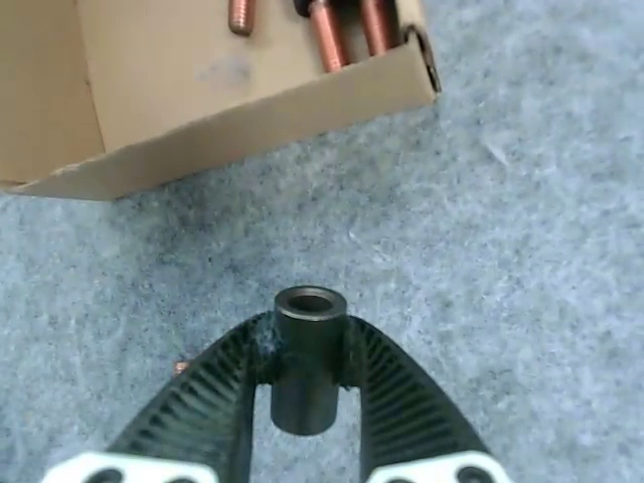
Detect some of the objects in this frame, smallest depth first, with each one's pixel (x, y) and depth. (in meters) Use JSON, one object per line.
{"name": "copper threaded bolt", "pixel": [381, 24], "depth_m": 0.151}
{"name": "copper threaded bolt", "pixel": [334, 56], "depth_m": 0.156}
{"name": "cardboard box", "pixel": [101, 99], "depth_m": 0.200}

